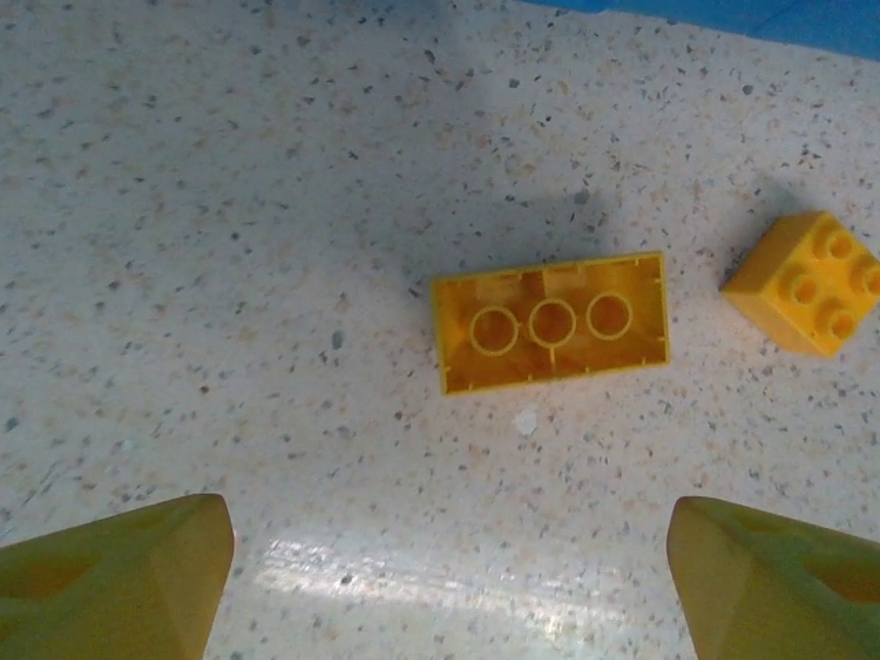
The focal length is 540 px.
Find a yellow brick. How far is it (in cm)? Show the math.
Pixel: (807, 285)
Edge pixels: (761, 241), (857, 325)
Apparent size = √((857 − 761)² + (325 − 241)²) = 128 px
Real size ≈ 3.6 cm
Depth = focal length × real size / apparent size = 540 × 3.6 / 128 = 15.2 cm
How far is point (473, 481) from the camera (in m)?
0.168
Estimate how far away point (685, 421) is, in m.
0.174
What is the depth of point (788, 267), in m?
0.153
